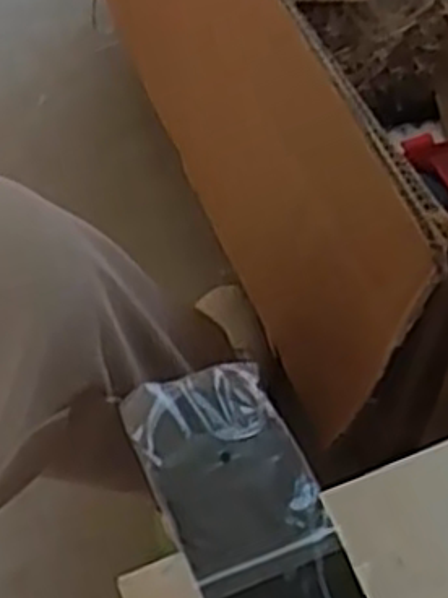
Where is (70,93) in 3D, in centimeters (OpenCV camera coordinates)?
(-17.3, -23.3, 112.0)

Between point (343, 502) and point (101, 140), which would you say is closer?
point (343, 502)

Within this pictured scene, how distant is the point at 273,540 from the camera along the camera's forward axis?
17.53 inches

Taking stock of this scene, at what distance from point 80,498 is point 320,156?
403 mm

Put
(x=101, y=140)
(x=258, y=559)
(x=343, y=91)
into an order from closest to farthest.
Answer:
(x=258, y=559) → (x=343, y=91) → (x=101, y=140)

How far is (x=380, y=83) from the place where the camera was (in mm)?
1052

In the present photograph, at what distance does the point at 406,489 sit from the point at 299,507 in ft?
0.156

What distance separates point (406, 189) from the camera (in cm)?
59.6

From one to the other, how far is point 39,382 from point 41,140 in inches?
25.34

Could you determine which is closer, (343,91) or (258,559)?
(258,559)

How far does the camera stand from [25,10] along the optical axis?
1.178 meters

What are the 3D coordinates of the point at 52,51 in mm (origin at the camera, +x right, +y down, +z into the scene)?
(-202, -293, 1161)

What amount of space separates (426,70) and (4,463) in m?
0.707

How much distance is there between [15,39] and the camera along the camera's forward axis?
3.822ft

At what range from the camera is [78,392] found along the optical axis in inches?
20.73

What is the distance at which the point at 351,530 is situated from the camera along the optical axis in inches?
17.70

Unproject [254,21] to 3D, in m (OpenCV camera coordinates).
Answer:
(0.021, -0.191, 0.689)

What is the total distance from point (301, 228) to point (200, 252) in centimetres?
26.0

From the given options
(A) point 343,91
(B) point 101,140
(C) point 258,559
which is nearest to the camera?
(C) point 258,559

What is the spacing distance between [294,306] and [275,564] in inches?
16.12

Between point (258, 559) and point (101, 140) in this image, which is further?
point (101, 140)

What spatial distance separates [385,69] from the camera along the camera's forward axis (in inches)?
40.71

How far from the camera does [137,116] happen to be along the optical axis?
1.099 metres
